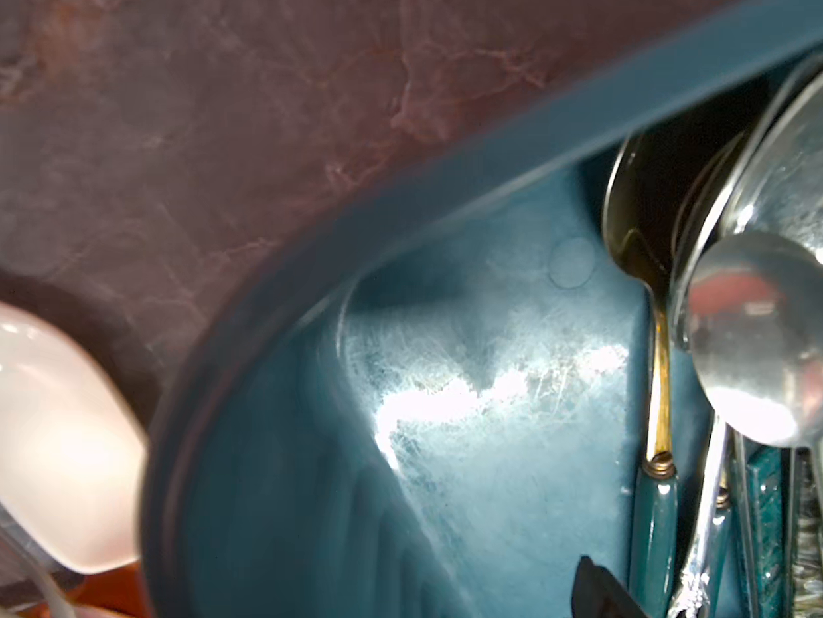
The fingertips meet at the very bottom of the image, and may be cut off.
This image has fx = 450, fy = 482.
distance from fingertips to the white spoon located at (34, 411)	9.5 centimeters
